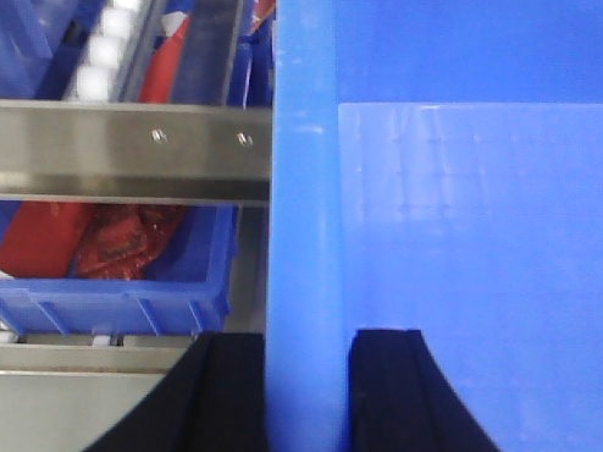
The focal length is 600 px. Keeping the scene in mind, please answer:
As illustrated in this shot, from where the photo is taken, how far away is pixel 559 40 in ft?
0.927

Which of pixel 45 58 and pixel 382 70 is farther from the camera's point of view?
pixel 45 58

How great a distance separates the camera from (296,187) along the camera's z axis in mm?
123

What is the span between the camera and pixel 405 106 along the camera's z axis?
1.082 ft

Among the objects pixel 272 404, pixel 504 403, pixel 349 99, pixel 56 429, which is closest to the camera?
pixel 272 404

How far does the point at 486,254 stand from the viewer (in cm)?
29.5

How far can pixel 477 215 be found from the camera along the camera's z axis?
0.304 metres

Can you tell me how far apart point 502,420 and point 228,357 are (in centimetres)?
19.8

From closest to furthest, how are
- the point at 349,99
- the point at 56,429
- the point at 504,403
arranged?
the point at 504,403, the point at 349,99, the point at 56,429

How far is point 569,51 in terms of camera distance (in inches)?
11.41

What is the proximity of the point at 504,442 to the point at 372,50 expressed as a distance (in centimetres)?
19.2

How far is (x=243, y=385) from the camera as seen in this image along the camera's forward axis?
9.6 centimetres

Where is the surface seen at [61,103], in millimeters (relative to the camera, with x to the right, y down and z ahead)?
(-154, -79, 385)

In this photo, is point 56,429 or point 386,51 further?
point 56,429

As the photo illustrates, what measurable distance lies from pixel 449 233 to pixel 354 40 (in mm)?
108

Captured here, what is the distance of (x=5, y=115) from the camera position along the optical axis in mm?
389

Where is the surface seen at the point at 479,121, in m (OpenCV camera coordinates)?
(0.096, -0.056, 0.323)

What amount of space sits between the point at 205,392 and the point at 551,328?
22.5 cm

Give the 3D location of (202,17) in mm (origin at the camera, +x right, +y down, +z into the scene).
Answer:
(-77, -161, 458)

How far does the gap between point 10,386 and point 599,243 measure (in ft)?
3.272

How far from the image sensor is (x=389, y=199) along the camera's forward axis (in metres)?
0.317

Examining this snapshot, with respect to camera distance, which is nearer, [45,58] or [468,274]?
[468,274]

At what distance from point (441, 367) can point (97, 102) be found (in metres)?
0.273
